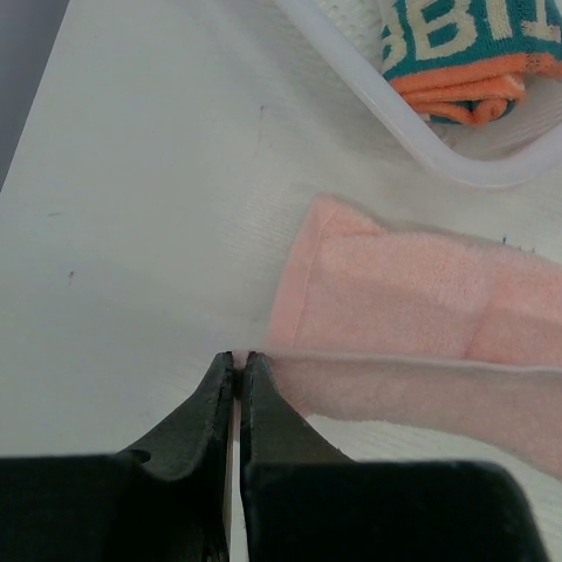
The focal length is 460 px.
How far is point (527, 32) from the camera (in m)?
0.229
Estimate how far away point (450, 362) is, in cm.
26.3
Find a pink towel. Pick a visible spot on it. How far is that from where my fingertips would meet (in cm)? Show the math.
Where the fingertips would meet: pixel (244, 360), depth: about 14.8 cm
Pink towel: pixel (368, 287), depth: about 27.2 cm
Ahead = object depth - fingertip depth = 27.2 - 14.8 = 12.4 cm
Right of the fingertips: about 6.7 cm
Down from the fingertips: about -2.3 cm
Straight-line distance = sqrt(ahead^2 + right^2 + down^2) = sqrt(12.4^2 + 6.7^2 + (-2.3)^2) = 14.3 cm
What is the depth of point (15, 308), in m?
0.342
